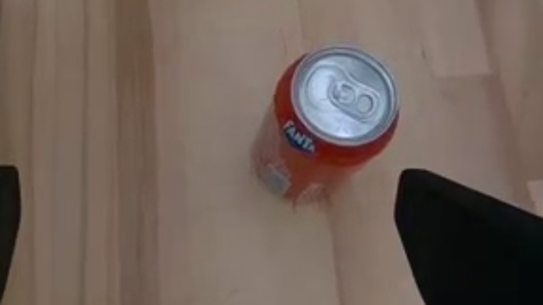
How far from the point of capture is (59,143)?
0.415 meters

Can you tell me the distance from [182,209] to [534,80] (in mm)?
272

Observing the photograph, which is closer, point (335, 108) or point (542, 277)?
point (542, 277)

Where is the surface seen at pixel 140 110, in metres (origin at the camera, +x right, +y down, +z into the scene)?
(-0.094, -0.030, 0.431)

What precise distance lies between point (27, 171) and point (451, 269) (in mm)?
364

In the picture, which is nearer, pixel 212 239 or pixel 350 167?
pixel 350 167

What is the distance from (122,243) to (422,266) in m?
0.325

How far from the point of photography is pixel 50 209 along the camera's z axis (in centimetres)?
40.3

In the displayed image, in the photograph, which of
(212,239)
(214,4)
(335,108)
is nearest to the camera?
(335,108)

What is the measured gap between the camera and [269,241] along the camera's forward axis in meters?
0.419

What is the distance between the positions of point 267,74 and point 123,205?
0.140 metres

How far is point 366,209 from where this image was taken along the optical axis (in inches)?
17.14

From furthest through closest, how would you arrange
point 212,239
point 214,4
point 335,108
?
1. point 214,4
2. point 212,239
3. point 335,108

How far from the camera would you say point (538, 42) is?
48.9 cm

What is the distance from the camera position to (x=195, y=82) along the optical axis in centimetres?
44.2

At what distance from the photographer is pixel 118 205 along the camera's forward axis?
0.410m

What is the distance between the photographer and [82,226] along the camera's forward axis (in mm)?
403

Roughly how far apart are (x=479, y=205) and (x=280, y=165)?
278 mm

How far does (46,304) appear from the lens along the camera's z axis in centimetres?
38.7

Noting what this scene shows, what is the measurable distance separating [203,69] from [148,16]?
6.0 cm

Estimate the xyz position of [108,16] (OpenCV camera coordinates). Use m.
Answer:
(-0.123, -0.103, 0.447)

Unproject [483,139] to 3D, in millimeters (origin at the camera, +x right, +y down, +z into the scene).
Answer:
(145, -11, 462)
